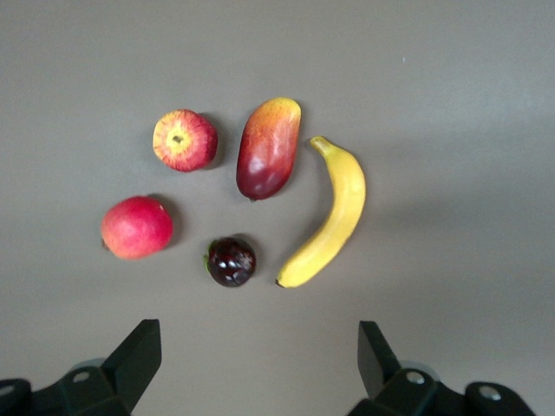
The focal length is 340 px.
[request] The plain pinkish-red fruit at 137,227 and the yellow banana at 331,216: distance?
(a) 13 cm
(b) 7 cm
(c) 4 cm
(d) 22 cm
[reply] (d)
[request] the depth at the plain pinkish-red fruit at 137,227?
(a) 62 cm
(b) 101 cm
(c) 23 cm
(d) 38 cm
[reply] (d)
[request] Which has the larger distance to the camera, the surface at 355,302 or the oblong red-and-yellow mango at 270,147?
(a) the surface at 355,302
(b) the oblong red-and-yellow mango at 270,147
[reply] (a)
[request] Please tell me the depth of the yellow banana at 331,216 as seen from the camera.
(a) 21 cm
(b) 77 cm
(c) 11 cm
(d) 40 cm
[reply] (d)
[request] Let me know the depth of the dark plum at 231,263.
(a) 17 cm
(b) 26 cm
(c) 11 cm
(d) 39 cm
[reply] (d)
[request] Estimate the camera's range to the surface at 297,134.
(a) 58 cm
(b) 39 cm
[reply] (b)
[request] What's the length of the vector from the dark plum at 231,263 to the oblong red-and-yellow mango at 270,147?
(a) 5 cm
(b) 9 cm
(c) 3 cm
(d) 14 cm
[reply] (d)
